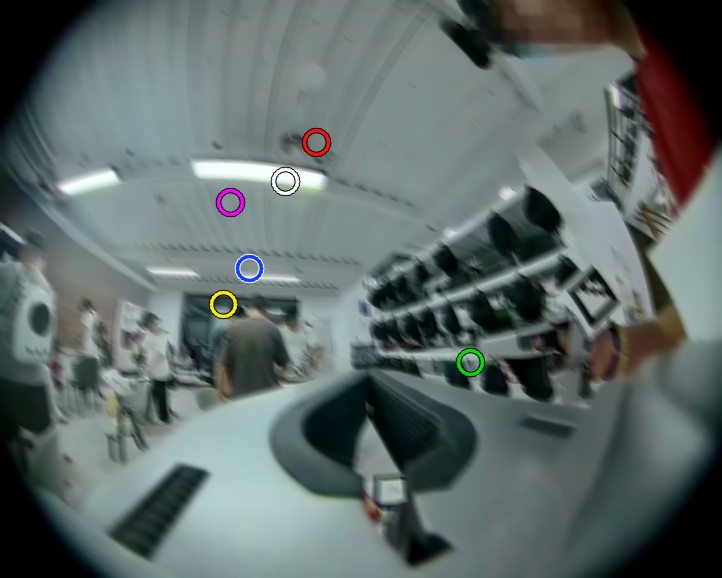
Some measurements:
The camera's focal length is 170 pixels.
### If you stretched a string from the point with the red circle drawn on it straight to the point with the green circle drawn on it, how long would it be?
approximately 4.25m

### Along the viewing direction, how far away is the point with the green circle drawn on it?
approximately 2.98m

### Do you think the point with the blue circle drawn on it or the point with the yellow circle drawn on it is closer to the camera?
the point with the blue circle drawn on it

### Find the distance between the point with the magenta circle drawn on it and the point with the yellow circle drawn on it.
approximately 3.62m

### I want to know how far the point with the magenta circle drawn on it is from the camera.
approximately 1.73m

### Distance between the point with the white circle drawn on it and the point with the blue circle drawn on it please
approximately 2.98m

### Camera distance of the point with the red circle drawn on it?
approximately 1.28m

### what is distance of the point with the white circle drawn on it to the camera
approximately 1.28m

